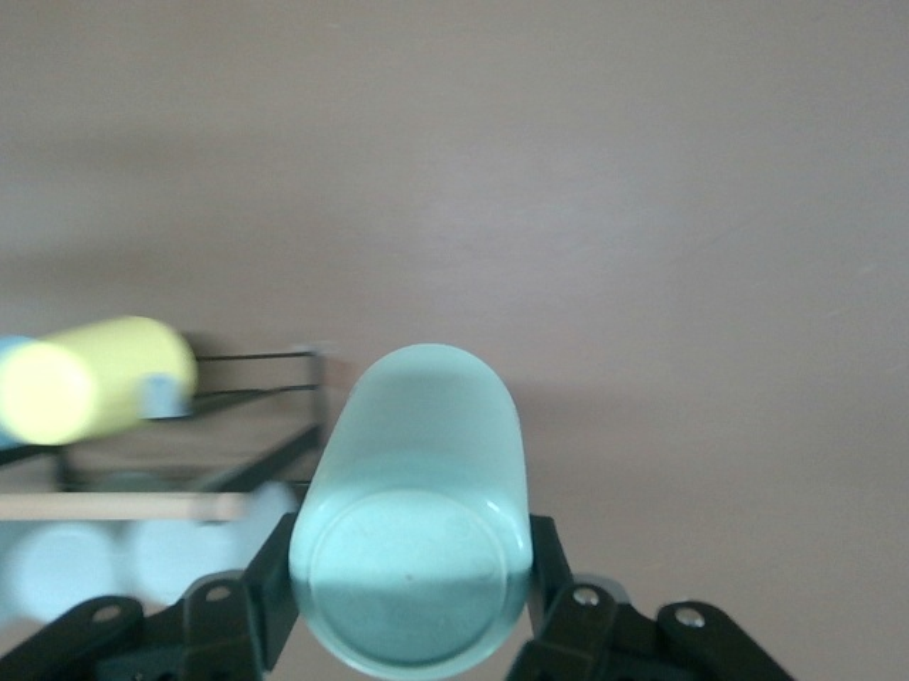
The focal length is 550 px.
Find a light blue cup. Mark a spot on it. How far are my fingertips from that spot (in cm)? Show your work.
Where the fingertips would meet: pixel (421, 542), depth ~ 16.4 cm
Light blue cup: pixel (412, 554), depth ~ 12.2 cm
Ahead = object depth - fingertip depth = 12.2 - 16.4 = -4.2 cm
Right of the fingertips ~ 0.1 cm
Down from the fingertips ~ -1.3 cm
Total distance = sqrt(ahead**2 + right**2 + down**2) = sqrt((-4.2)**2 + 0.1**2 + (-1.3)**2) = 4.4 cm
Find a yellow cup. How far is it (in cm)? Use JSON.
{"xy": [74, 383], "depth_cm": 28.4}
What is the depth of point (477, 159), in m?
0.427
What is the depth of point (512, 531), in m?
0.123
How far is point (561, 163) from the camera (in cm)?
42.3
